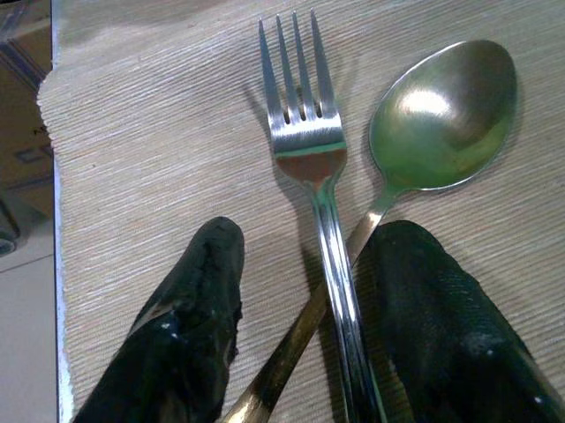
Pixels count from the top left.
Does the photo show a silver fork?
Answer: yes
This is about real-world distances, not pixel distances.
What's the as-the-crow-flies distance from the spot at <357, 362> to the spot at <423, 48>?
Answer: ~0.113 m
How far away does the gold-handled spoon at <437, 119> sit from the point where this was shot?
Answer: ~0.115 m
